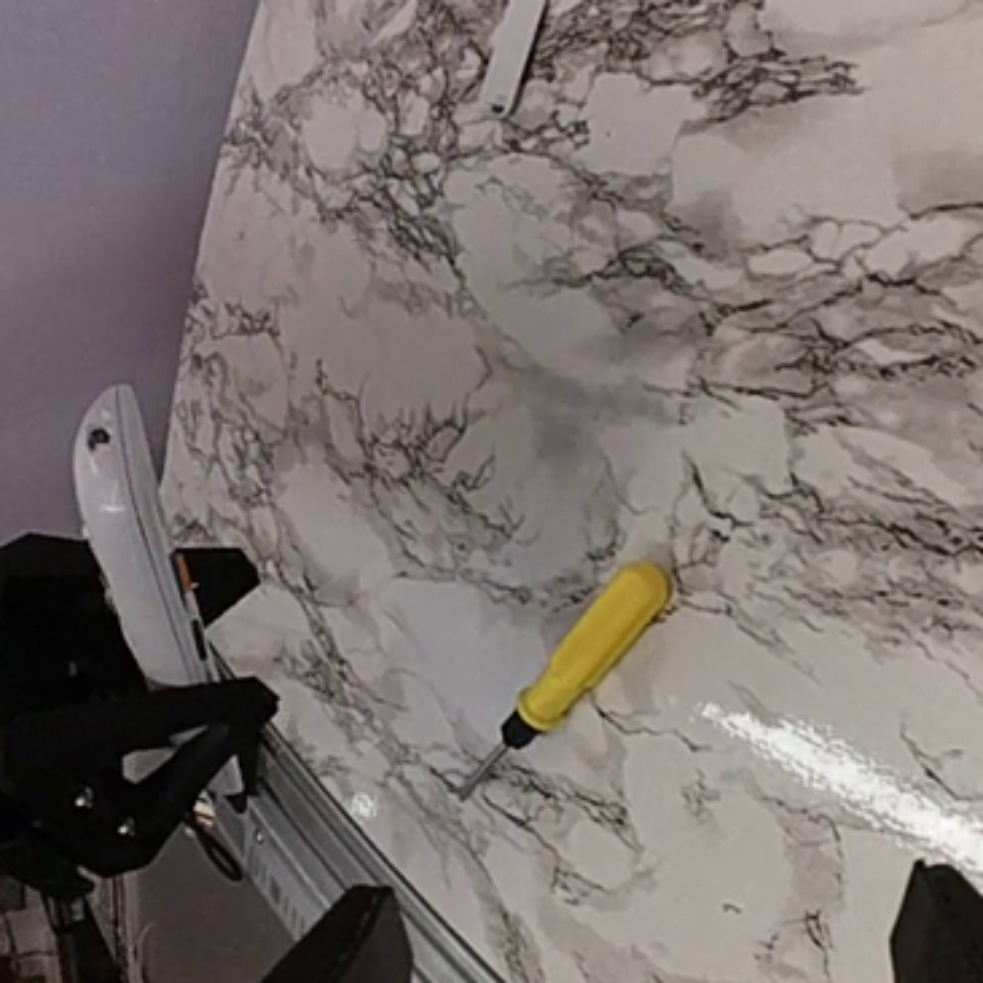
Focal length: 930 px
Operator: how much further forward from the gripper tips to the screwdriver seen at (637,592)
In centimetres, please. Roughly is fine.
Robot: 19 centimetres
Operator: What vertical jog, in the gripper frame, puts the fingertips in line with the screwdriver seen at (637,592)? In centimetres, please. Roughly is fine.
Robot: 9 centimetres down
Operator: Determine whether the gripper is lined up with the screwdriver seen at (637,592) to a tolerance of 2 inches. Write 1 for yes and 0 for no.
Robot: 0
